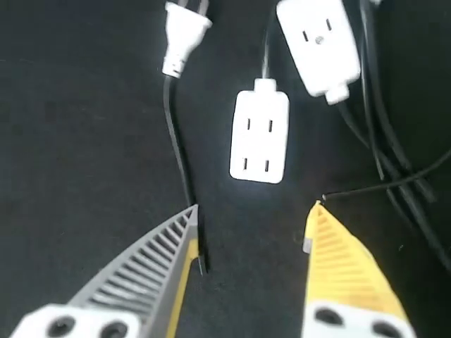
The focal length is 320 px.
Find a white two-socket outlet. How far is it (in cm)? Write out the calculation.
Position in the image: (259, 137)
Edges: (255, 180), (265, 79)
Size in the image = √((265 - 255)² + (180 - 79)²) = 101 px
Actual size ≈ 5.6 cm
Distance = focal length · actual size / size in the image = 320 · 5.6 / 101 = 17.7 cm
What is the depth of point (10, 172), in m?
0.24
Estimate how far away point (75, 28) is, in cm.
21.6
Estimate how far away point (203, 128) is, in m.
0.20
